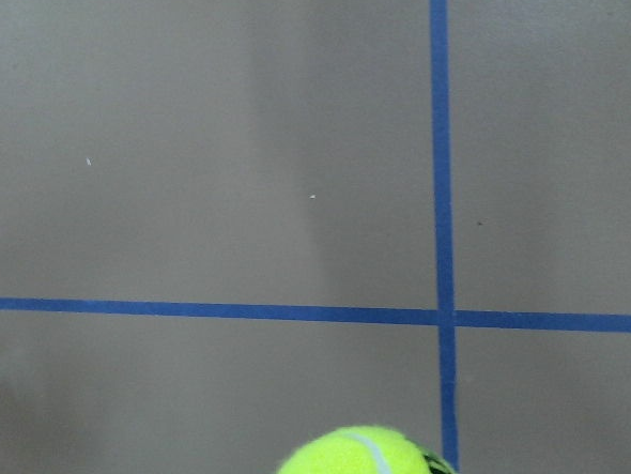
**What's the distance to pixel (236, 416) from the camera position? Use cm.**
About 36.6 cm.

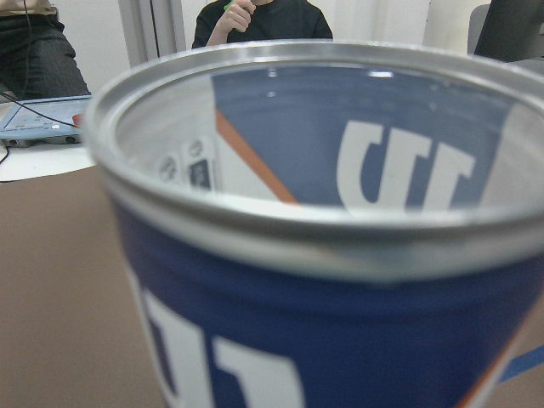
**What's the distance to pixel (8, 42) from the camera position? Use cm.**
About 114.6 cm.

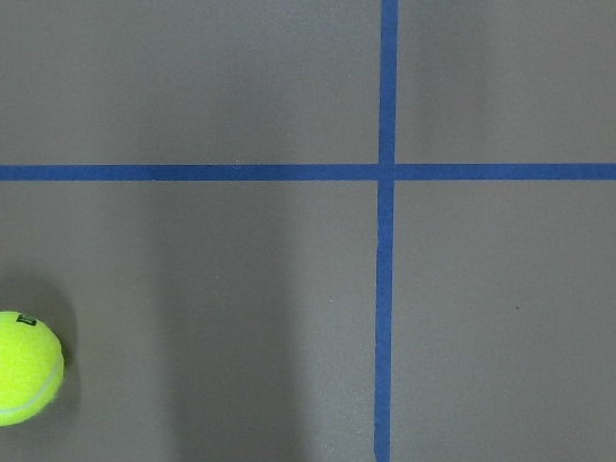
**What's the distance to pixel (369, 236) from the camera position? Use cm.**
About 32.8 cm.

